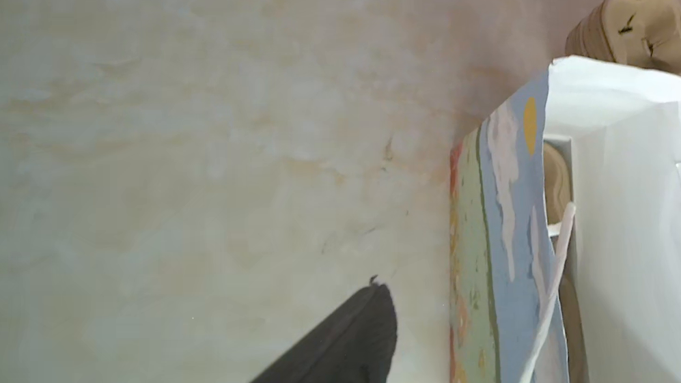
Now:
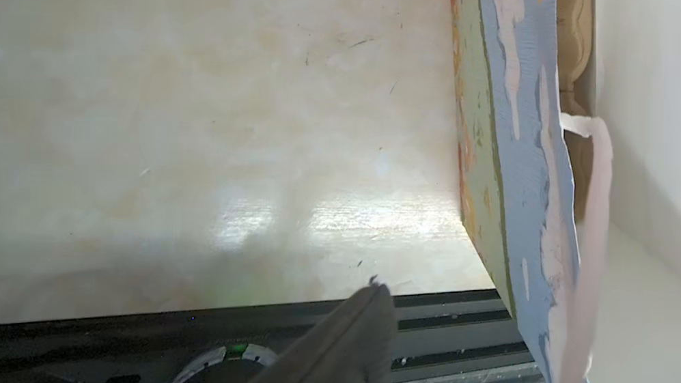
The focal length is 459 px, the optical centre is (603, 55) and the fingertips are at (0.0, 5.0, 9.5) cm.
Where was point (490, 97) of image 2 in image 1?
[487, 256]
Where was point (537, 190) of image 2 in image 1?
[530, 318]
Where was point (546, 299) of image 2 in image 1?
out of view
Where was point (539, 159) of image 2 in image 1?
[531, 288]
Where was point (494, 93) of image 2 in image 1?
[491, 251]
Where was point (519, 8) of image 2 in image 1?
[514, 171]
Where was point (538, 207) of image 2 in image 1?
[530, 330]
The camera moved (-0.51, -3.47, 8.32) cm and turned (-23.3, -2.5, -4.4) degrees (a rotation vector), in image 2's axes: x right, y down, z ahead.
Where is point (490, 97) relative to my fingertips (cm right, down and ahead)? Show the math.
Same point in image 1: (487, 256)
Lens distortion: small, but non-square pixels can throw off triangulation
Estimated depth ≈ 25.2 cm
Right of the camera = (x − centre x) × depth ÷ focal length = (490 − 603) × 25.2 ÷ 459 = -6.2 cm
Down from the camera = (y − centre y) × depth ÷ focal length = (97 − 55) × 25.2 ÷ 459 = 2.3 cm
From the fingertips = (right, down, depth) − fingertips = (-6.2, 2.3, 25.2) − (0.0, 5.0, 9.5) = (-6.2, -2.7, 15.7) cm
Would closing now pinch that exact spot? no
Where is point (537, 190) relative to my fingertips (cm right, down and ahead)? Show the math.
Same point in image 1: (530, 318)
Lens distortion: small, but non-square pixels can throw off triangulation
Estimated depth ≈ 18.8 cm
Right of the camera ≈ -2.7 cm
Down from the camera ≈ 5.2 cm
From the fingertips = (right, down, depth) − fingertips = (-2.7, 5.2, 18.8) − (0.0, 5.0, 9.5) = (-2.7, 0.2, 9.3) cm
Would closing now pinch that exact spot? no
